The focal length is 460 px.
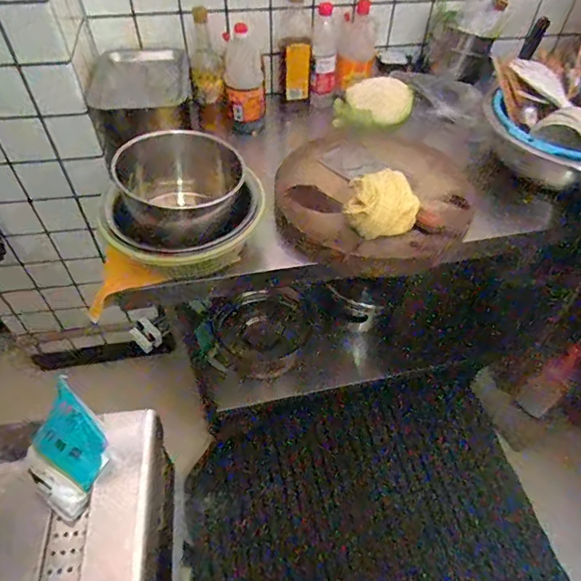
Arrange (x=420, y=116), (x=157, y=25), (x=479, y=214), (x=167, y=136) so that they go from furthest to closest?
(x=420, y=116), (x=157, y=25), (x=479, y=214), (x=167, y=136)

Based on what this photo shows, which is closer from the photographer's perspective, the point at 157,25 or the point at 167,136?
the point at 167,136

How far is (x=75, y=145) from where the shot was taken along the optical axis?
3.301ft

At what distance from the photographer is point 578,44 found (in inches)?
42.10

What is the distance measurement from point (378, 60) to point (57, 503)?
1.24 meters

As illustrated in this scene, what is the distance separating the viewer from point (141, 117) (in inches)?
39.65

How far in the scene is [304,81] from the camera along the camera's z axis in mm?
1131

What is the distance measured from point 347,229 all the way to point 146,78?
0.71 meters

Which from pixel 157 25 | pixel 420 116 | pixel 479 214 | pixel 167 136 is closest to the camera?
pixel 167 136

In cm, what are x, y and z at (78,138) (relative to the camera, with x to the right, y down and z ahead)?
(-45.9, -32.9, 99.9)

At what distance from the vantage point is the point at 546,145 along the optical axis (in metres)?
0.90

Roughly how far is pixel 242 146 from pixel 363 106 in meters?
0.31

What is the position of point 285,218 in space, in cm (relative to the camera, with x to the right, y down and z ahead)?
(-0.8, -13.3, 84.6)

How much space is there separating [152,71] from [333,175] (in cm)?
56.3

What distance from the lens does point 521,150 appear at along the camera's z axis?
0.93m

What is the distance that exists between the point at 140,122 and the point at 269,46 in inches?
15.70

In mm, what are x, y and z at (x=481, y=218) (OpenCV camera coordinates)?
(389, -147, 925)

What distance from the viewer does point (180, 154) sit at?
2.528 feet

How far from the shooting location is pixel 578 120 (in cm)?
90.8

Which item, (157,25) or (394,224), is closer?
(394,224)

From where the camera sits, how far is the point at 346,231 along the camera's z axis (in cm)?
80.8

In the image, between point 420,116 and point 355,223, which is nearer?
point 355,223

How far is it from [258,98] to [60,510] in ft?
2.95
